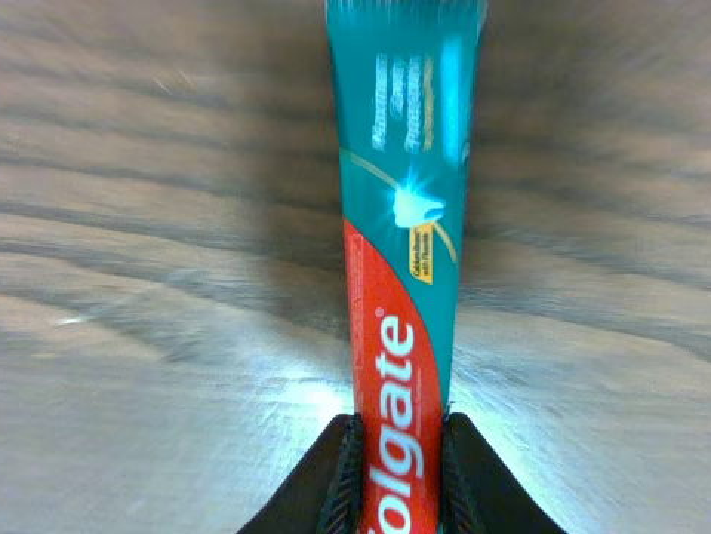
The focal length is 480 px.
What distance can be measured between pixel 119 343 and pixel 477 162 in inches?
4.01

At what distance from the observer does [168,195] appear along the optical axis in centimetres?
12.0

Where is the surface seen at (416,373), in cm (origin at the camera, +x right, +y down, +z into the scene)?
(1.0, 1.8, 8.0)

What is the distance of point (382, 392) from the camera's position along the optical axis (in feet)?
0.269

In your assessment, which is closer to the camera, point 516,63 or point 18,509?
point 516,63

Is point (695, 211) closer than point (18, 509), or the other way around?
point (695, 211)

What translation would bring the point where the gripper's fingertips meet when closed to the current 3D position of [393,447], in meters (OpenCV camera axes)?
(0.000, -0.003, -0.012)

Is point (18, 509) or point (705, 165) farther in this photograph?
point (18, 509)

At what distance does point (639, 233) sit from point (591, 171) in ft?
0.063

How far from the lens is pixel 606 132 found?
0.349 feet

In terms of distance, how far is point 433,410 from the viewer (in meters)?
0.081

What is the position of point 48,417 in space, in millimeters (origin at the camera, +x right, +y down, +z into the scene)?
(-83, 41, 136)

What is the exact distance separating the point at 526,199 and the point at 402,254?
48 millimetres

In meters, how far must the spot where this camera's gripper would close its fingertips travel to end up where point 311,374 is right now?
0.036

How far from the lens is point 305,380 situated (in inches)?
4.97

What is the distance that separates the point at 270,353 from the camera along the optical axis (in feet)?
0.412

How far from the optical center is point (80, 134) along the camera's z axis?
119mm

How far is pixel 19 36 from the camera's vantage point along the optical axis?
0.115 meters

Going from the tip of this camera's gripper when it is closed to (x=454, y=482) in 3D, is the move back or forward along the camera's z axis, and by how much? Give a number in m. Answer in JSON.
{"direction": "back", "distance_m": 0.022}

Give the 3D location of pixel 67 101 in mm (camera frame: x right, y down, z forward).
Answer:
(-67, -39, 117)

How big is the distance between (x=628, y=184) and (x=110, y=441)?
150 mm

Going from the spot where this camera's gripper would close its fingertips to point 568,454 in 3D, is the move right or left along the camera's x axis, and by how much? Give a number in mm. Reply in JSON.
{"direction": "right", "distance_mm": 51}

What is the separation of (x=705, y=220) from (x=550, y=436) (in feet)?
0.218

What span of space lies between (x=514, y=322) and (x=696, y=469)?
66mm

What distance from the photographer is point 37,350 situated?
132 millimetres
